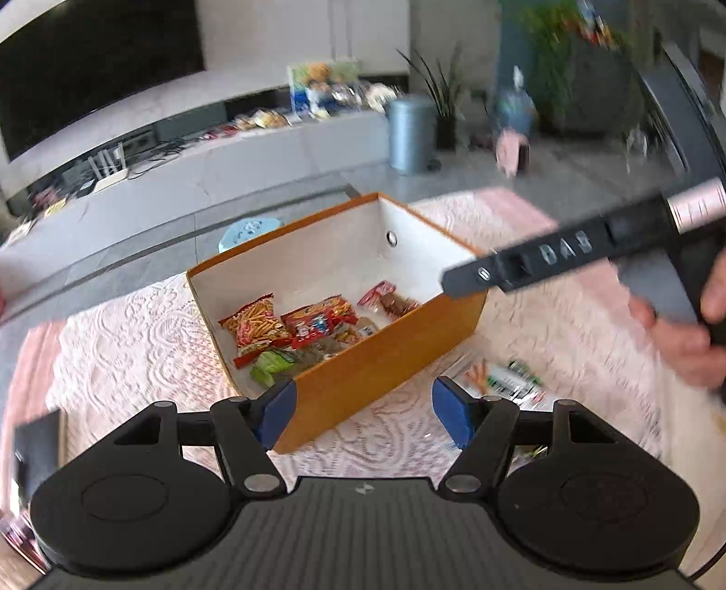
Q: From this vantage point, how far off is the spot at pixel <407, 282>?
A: around 45.8 cm
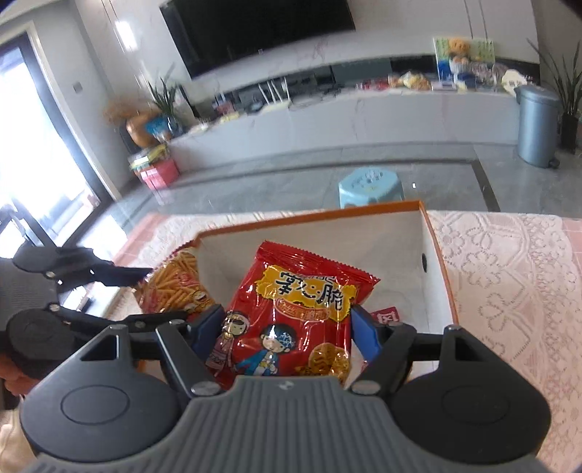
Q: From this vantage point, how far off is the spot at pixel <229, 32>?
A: around 130.6 cm
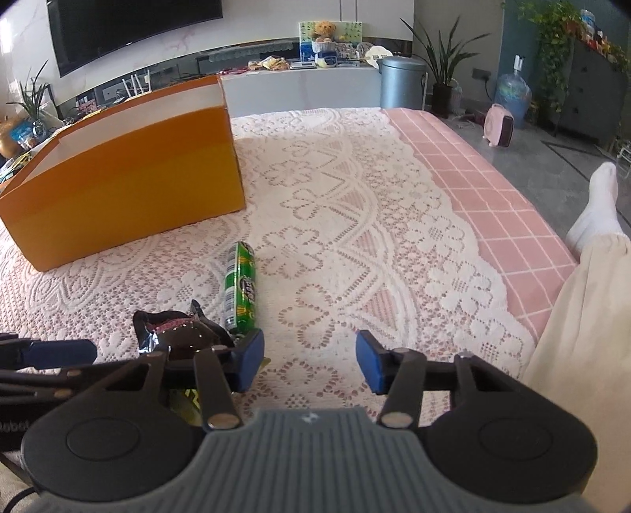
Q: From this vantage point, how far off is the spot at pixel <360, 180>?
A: around 33.9 cm
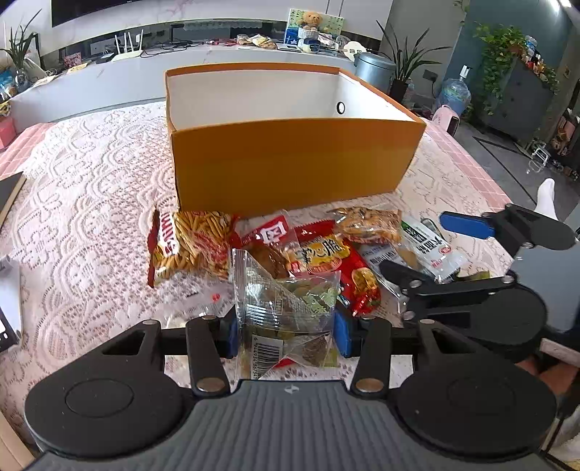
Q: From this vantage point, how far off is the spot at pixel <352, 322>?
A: around 11.1 cm
